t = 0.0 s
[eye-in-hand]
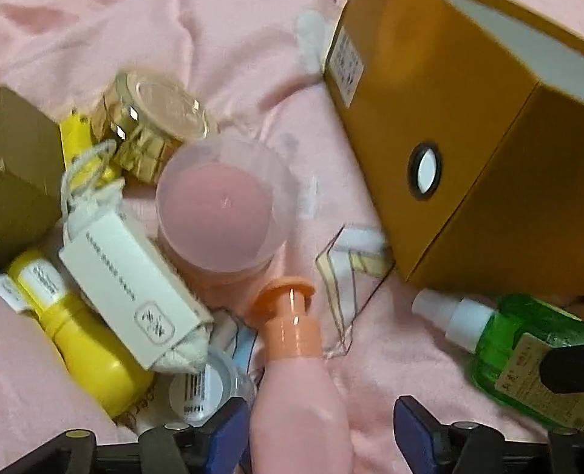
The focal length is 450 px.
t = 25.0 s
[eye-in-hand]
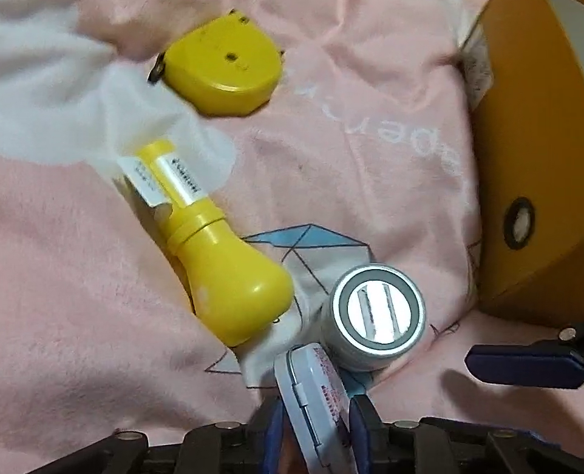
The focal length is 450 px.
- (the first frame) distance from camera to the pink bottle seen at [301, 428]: 167 mm
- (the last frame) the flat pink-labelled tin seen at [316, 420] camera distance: 133 mm
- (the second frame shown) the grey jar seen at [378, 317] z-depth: 169 mm
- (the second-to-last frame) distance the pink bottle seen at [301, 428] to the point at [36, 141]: 165 mm
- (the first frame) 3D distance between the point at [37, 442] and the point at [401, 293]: 177 mm
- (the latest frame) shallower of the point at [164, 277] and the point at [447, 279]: the point at [164, 277]
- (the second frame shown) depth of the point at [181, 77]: 196 mm
